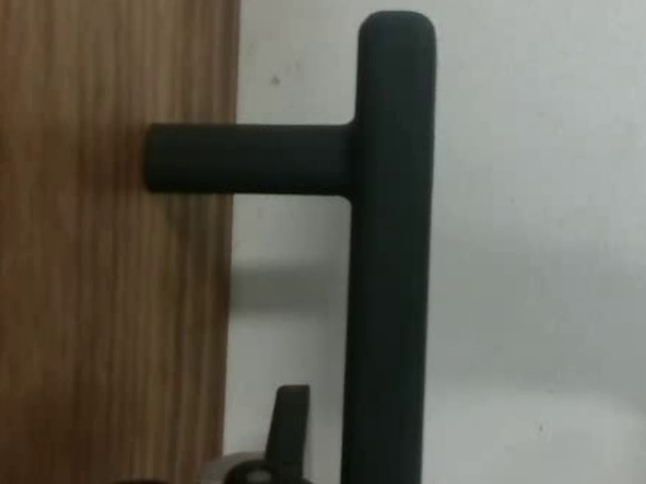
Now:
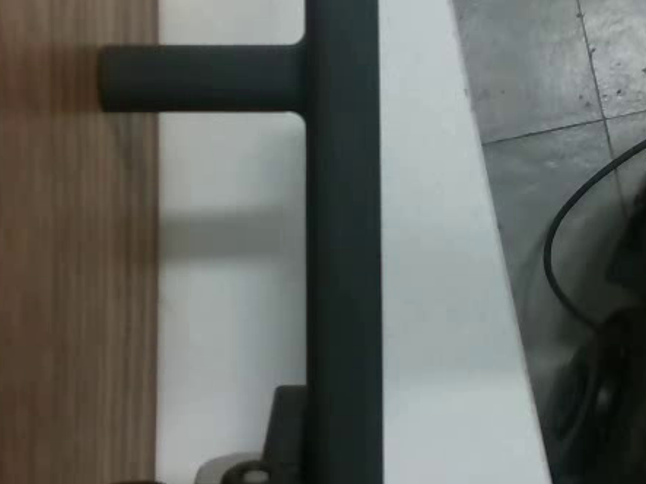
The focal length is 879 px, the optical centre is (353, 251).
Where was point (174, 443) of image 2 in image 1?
out of view
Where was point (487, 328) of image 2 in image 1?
out of view
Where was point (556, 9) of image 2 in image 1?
out of view
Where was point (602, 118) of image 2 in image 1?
out of view
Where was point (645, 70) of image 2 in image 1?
out of view
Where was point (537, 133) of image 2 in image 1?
out of view
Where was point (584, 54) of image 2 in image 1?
out of view
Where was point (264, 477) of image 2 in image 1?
on the gripper
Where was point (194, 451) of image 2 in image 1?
out of view
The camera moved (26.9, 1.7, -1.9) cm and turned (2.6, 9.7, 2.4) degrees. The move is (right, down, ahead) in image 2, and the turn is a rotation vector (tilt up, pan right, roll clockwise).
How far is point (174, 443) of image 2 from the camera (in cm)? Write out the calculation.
Match in image 1: out of view, so can't triangulate
Estimated depth ≈ 24.3 cm
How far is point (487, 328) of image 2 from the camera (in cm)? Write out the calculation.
Match in image 1: out of view, so can't triangulate
Estimated depth ≈ 24.3 cm
